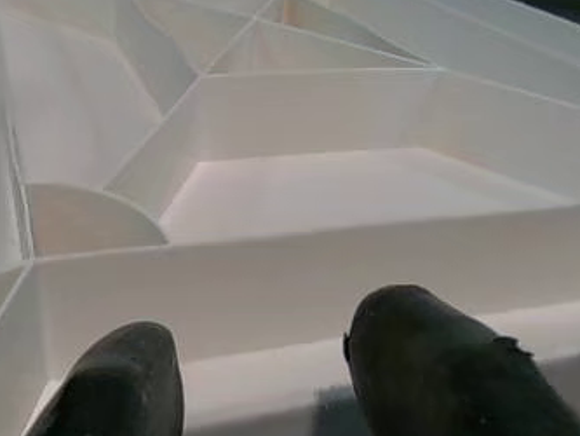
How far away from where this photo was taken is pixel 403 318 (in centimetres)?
9.2

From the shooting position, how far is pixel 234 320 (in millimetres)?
127

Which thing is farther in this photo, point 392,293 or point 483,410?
point 392,293

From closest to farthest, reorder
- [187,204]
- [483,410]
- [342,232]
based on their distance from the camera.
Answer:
1. [483,410]
2. [342,232]
3. [187,204]

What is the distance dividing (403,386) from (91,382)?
0.118 feet

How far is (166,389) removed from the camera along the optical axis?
0.271 ft

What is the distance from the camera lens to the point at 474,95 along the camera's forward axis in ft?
0.847

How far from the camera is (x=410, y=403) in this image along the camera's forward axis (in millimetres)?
82

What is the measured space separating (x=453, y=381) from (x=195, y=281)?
5.7 cm

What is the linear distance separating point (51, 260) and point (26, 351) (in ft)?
0.050

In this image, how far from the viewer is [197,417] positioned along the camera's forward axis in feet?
0.346

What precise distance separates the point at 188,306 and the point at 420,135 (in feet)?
0.536

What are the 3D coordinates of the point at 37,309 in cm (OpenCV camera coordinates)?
(-4.1, 1.5, 11.1)

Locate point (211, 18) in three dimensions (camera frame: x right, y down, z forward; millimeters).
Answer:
(-33, -81, 295)

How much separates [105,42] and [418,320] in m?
0.287

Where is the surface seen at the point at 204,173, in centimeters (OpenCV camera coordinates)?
(-2.8, -1.4, 23.0)

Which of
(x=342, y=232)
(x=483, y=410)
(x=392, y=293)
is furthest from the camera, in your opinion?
(x=342, y=232)

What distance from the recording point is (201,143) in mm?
232

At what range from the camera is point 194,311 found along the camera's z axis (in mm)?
124

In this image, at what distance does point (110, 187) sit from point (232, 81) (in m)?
0.065

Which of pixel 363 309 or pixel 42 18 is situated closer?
pixel 363 309

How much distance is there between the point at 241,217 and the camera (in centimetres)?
21.0

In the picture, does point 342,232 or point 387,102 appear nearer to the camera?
point 342,232
